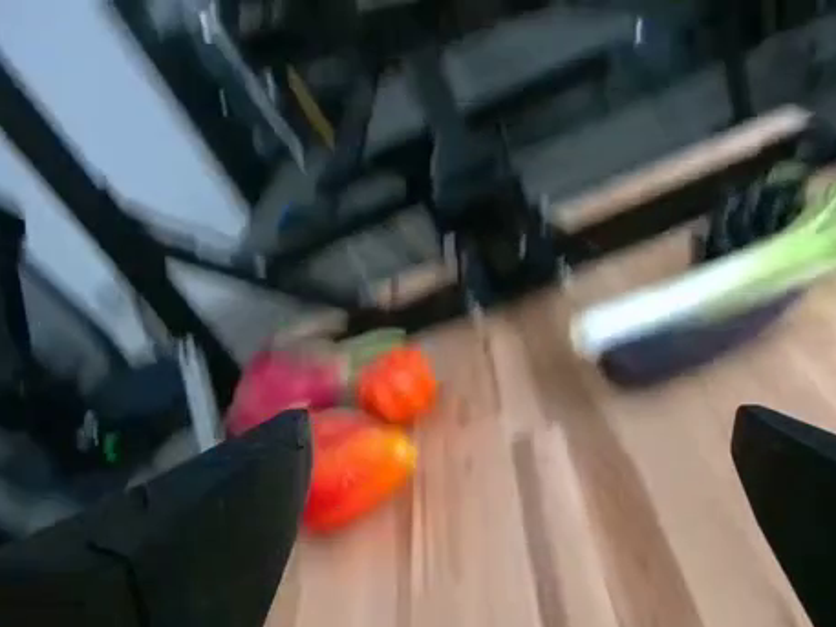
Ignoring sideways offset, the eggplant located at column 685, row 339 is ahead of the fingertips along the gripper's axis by 13.3 in.
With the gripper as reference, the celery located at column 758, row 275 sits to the right.
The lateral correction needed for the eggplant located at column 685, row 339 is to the right.
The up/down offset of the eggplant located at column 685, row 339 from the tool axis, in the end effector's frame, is 4.5 in down.
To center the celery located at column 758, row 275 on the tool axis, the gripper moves 8.6 in right and 2.9 in down.
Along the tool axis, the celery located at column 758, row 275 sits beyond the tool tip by 14.6 in.
